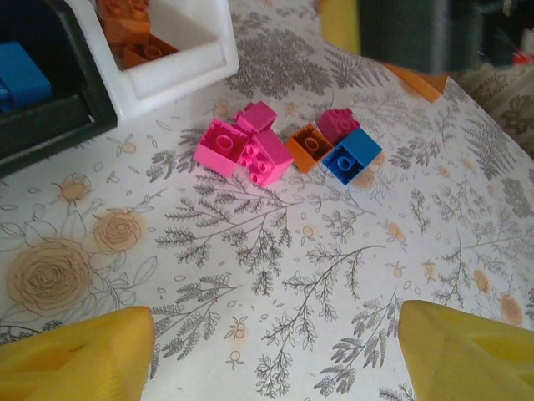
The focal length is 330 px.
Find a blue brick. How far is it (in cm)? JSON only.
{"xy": [353, 154], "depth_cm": 28.2}
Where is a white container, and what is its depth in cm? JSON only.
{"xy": [193, 25], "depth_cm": 27.3}
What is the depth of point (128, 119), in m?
0.212
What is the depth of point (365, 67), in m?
0.433
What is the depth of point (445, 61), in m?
0.127
